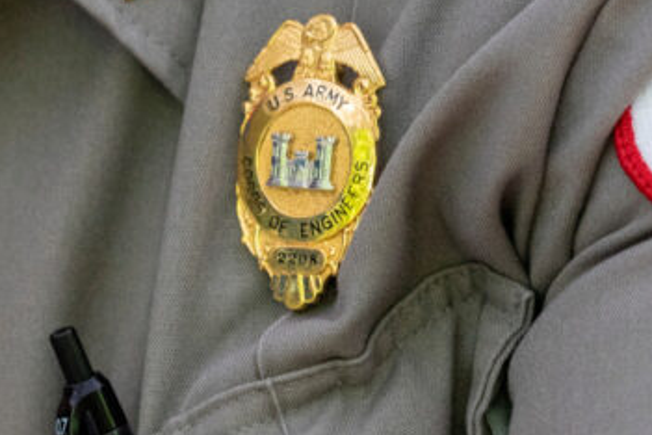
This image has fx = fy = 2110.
**Question:** For this image, is the gold badge at (307, 153) less than 1 meter away from the camera? Write 1 for yes and 0 for no.
**Answer:** 1

**Question:** Not the pixel distance, the real one: how far is the point at (496, 238) from the gold badge at (307, 153)? I need it in metres. Number only.
**Answer:** 0.05

**Question:** Compute the depth of the point at (528, 309) in camera coordinates. I need it in metres. Number only.
**Answer:** 0.45

**Question:** How far is the point at (430, 367) to the point at (528, 309)? I need it in metres. Number only.
**Answer:** 0.03

